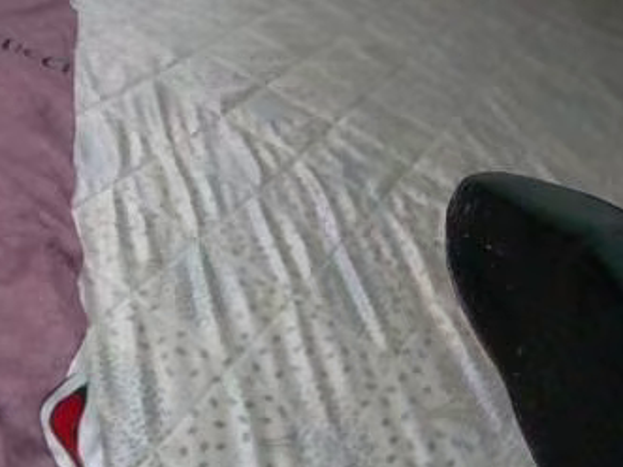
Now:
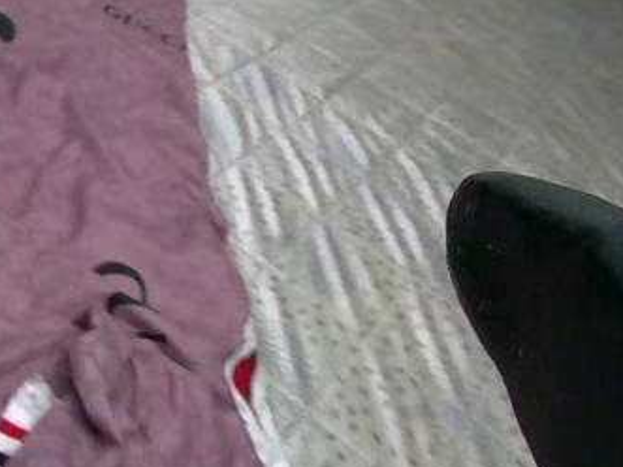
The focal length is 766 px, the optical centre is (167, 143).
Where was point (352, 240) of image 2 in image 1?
[231, 259]
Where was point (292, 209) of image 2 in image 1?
[166, 231]
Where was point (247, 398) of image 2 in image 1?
[69, 441]
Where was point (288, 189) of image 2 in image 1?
[166, 210]
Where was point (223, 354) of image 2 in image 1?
[41, 394]
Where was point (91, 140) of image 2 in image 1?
out of view
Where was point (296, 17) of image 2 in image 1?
[201, 32]
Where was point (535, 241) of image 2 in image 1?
on the gripper
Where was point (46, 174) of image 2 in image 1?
out of view
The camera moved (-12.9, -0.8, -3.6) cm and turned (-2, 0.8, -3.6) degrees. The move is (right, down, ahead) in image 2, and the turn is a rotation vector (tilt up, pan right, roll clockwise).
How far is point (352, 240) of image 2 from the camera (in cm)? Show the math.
Same point in image 1: (231, 259)
Lens distortion: small
Corrected for the turn = (231, 259) rotated by (2, -0.8, 3.6) degrees = (213, 235)
Disparity in x = 213 - 352 = -139 px
Pixels from centre = 213 - 167 = 46 px
Depth = (focal length * move right - pixels from centre * move ahead) / disparity = (766 * (-12.9) - 46 * (-3.6)) / (-139) = (-9881.4 - (-165.6)) / (-139) = -9715.8 / (-139) = 69.9 cm
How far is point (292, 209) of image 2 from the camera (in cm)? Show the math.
Same point in image 1: (166, 231)
Lens distortion: small
Corrected for the turn = (166, 231) rotated by (2, -0.8, 3.6) degrees = (151, 203)
Disparity in x = 151 - 292 = -141 px
Pixels from centre = 151 - 167 = -16 px
Depth = (focal length * move right - pixels from centre * move ahead) / disparity = (766 * (-12.9) - (-16) * (-3.6)) / (-141) = (-9881.4 - 57.6) / (-141) = -9939 / (-141) = 70.5 cm
